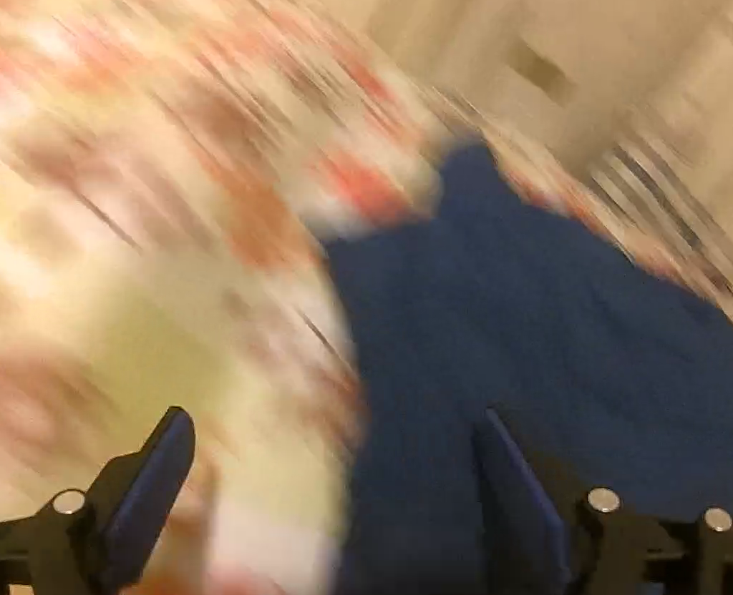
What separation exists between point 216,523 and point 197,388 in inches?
2.07

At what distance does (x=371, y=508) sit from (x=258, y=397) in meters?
0.062

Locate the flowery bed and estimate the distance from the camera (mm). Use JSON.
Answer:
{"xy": [1, 257], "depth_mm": 123}

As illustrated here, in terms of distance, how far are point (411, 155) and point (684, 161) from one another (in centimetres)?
92.9

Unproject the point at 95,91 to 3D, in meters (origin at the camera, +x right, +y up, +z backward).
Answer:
(-0.145, 0.113, -0.188)

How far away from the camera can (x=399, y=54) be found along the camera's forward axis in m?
1.089

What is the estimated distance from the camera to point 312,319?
0.208 meters

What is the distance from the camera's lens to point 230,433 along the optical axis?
0.153 meters

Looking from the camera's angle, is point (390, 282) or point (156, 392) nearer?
point (156, 392)

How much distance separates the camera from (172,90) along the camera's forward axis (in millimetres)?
219

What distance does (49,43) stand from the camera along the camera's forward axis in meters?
0.199

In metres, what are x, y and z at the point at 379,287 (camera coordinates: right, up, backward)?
(0.007, 0.005, -0.233)

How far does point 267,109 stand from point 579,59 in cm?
118.2

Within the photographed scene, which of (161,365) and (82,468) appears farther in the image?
(161,365)

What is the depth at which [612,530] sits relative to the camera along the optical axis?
6.4 centimetres

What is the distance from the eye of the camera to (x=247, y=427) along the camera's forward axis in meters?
0.159

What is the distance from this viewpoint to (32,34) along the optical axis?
19.9 centimetres

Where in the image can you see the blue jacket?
(545, 372)
